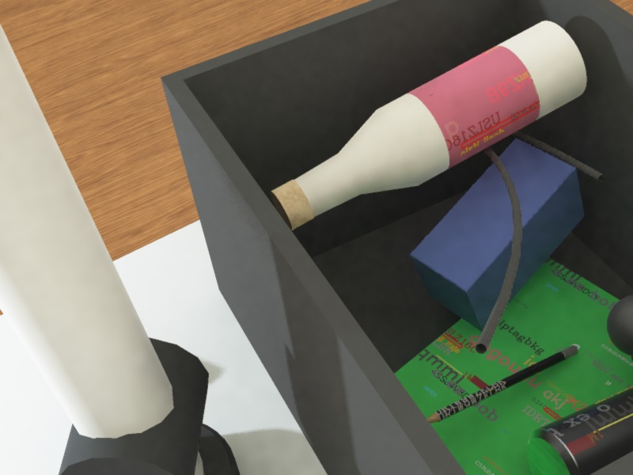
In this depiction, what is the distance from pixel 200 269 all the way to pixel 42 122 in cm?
40.0

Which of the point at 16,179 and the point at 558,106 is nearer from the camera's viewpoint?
the point at 16,179

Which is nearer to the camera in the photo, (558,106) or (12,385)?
(558,106)

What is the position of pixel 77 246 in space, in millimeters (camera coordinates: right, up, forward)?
(-115, -4, 437)

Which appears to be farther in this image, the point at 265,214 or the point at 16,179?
the point at 265,214

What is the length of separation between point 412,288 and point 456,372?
0.366ft

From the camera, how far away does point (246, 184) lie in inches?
21.10

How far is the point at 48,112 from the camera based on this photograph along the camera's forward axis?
8.668 ft

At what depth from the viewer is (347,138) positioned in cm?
72.4

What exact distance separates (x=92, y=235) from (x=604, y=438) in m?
0.329

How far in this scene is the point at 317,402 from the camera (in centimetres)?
56.8

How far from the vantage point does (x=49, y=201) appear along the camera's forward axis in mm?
413

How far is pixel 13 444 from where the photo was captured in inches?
27.16

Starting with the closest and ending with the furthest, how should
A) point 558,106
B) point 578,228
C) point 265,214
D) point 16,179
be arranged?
point 16,179
point 265,214
point 558,106
point 578,228

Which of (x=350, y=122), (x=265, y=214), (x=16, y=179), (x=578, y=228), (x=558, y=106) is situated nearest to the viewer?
(x=16, y=179)

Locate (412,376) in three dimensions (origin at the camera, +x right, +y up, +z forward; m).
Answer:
(0.070, -0.101, 0.661)

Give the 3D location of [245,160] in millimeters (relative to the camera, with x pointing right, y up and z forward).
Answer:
(-54, 59, 690)

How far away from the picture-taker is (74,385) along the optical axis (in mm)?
489

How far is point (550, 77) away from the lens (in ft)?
2.043

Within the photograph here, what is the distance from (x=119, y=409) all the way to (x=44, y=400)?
0.234 meters

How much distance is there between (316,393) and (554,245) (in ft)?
0.796

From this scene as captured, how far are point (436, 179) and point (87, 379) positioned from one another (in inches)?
16.18

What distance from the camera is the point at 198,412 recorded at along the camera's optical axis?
1.871ft
